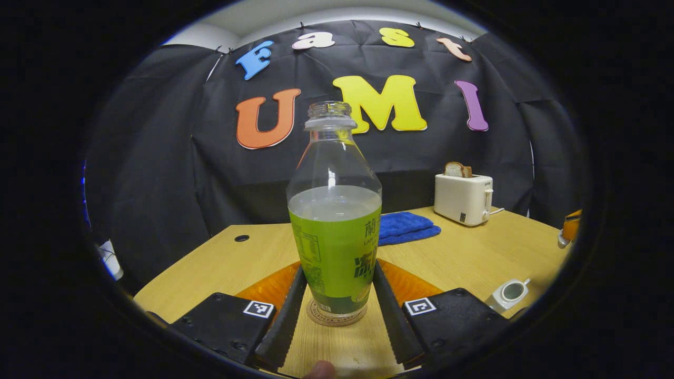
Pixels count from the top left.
Query: Estimate the distance between the camera and point 329,140. Report lengths in centimetres. Digits only.
Result: 9.4
Query: Let me know the depth of point 346,297. Report lengths in centimetres. Digits only.
Result: 10.4
Query: Say the depth of point 263,283. Report lengths in centimetres. Digits only.
Result: 9.5
Query: Calculate the distance from point 263,283 to point 390,131. Report lengths in centimetres. Digits only.
Result: 56.7
